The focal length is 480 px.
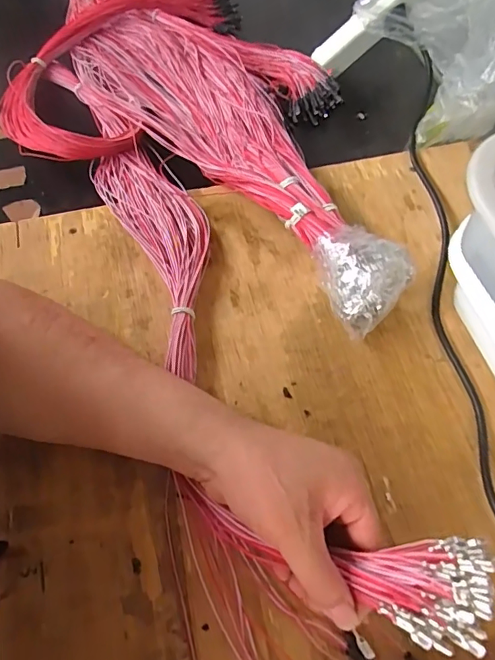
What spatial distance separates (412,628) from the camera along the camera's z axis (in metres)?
0.304

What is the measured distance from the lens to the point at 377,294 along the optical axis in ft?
1.364

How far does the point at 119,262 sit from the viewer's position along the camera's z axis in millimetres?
463

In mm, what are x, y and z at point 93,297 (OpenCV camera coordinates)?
(-150, -33, 451)

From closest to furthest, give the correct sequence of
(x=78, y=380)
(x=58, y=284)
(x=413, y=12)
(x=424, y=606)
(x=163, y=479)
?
1. (x=424, y=606)
2. (x=78, y=380)
3. (x=163, y=479)
4. (x=58, y=284)
5. (x=413, y=12)

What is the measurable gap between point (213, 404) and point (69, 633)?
7.36 inches

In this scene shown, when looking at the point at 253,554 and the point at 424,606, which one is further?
the point at 253,554

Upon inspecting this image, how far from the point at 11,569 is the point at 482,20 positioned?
2.089ft

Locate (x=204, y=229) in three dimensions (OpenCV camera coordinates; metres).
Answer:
(-0.043, -0.101, 0.466)

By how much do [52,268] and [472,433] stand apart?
0.394m

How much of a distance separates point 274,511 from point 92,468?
16.1 centimetres

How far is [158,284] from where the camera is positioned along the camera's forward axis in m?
0.454

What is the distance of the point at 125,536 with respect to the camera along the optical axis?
14.76 inches

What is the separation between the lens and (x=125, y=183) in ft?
1.635

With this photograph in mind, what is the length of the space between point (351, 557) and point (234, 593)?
3.66 inches

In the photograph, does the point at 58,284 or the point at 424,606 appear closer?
the point at 424,606

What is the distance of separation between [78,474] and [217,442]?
0.140 metres

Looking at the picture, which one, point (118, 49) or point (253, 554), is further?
point (118, 49)

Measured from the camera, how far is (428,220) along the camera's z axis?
51.3 centimetres

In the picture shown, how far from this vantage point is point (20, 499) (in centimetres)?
37.5

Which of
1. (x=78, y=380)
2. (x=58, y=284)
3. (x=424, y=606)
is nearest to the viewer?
(x=424, y=606)

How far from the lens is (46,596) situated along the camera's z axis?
357 millimetres

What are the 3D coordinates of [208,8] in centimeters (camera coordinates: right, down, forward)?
(-5.7, -47.7, 65.6)
